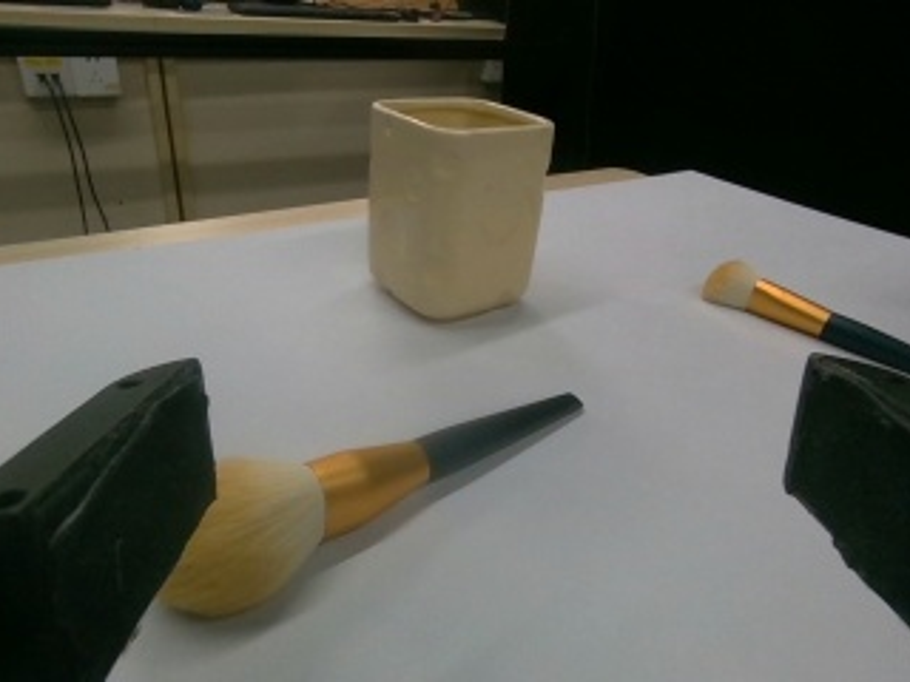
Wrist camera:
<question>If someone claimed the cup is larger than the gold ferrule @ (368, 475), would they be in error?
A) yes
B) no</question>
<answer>B) no</answer>
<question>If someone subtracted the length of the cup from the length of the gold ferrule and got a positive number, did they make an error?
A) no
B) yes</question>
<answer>B) yes</answer>
